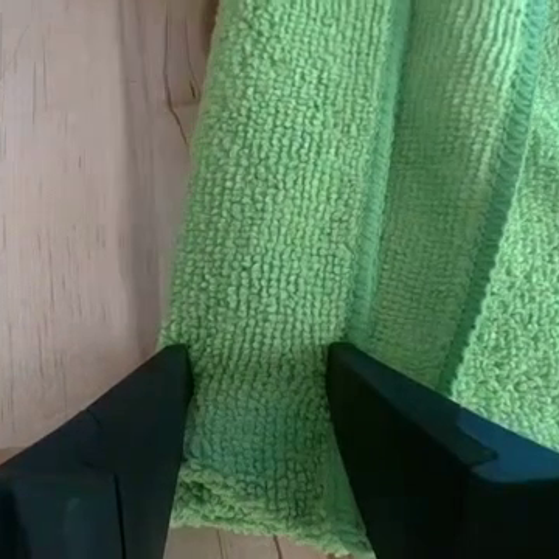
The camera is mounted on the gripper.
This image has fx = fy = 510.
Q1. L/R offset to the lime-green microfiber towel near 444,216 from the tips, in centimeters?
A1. right by 4.0 cm

